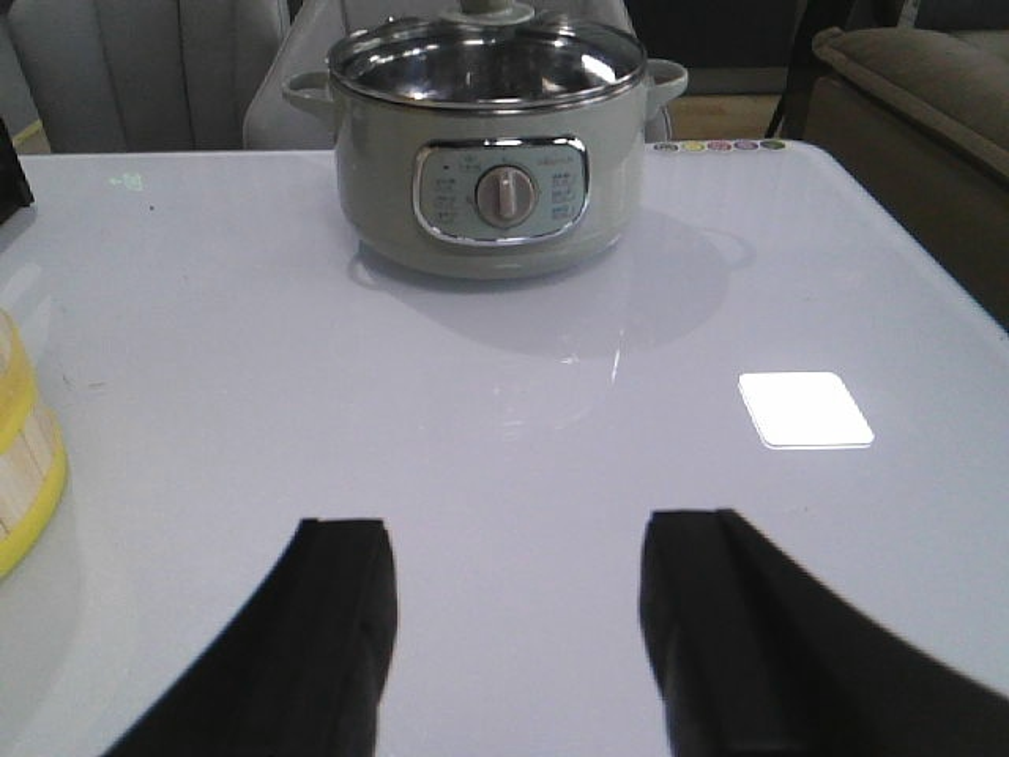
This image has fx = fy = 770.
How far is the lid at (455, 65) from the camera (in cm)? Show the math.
Actual size ≈ 23.1 cm
Edge pixels: (330, 71), (645, 56)
Size in the image = √((645 - 330)² + (71 - 56)²) = 315 px
Distance from the camera = focal length × actual size / size in the image = 770 × 23.1 / 315 = 56.5 cm
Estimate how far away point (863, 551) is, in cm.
38.7
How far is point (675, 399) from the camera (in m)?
0.476
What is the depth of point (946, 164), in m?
1.199
